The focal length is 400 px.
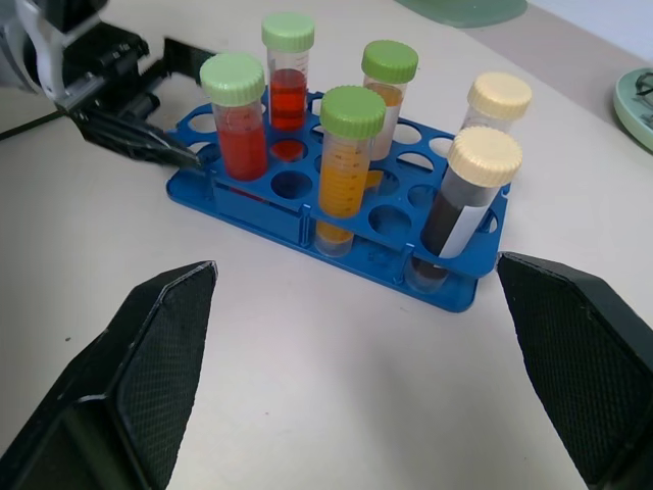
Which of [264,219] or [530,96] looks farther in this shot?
[264,219]

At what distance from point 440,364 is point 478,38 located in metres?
0.48

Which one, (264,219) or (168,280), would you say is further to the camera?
(264,219)

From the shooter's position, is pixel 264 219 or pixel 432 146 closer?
pixel 264 219

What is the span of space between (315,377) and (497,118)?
0.613 ft

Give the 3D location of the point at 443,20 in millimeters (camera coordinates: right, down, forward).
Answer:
(169, -316, 567)

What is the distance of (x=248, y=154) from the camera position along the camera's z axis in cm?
25.5

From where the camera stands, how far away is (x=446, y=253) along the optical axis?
24.4 cm

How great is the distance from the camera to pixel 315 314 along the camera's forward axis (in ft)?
0.87

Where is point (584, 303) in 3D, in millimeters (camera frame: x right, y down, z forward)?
(45, 10, 70)

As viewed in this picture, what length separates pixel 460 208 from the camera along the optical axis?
0.709 ft

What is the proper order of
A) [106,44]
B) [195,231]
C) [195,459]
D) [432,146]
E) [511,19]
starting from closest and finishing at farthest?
1. [195,459]
2. [106,44]
3. [195,231]
4. [432,146]
5. [511,19]

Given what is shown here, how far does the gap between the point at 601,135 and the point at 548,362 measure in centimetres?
45.5

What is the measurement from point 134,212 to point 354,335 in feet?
0.61

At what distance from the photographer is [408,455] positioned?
21.6 centimetres

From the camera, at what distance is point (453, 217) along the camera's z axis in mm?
223

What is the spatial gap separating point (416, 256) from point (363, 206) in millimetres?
48

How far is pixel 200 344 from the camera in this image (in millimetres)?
87

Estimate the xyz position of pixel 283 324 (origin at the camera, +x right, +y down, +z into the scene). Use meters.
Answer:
(-0.026, 0.051, 0.258)

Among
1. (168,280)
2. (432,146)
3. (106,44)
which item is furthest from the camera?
(432,146)

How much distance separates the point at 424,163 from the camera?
0.33 metres

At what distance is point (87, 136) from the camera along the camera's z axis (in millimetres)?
257

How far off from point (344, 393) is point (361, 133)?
14.6 centimetres
